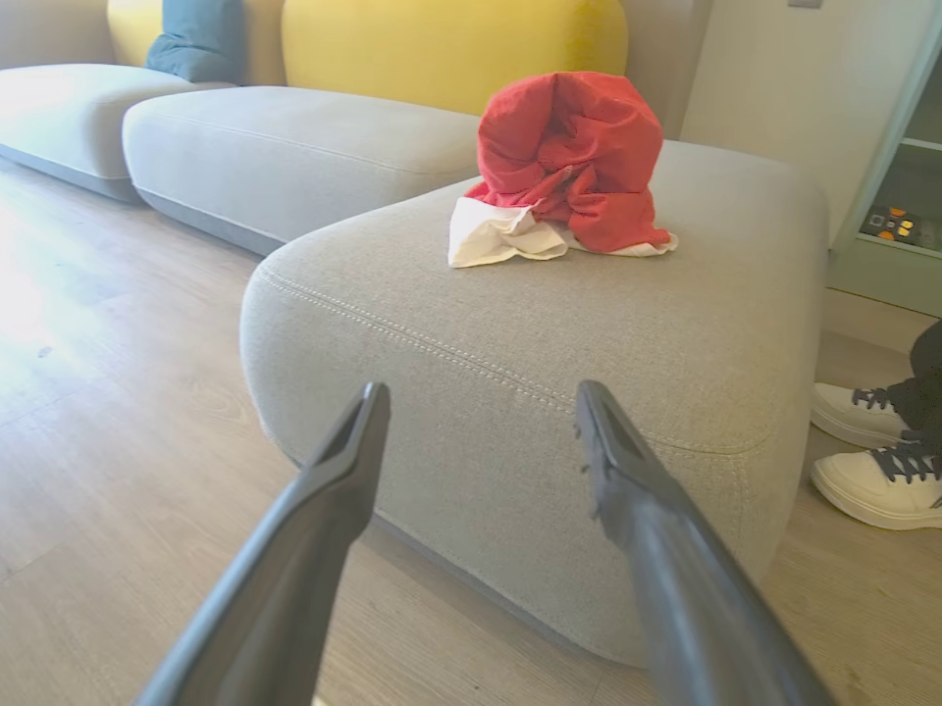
How far does the camera sit from the red cloth? about 17.9 in
Is the breadth of the red cloth smaller than 5 in? no
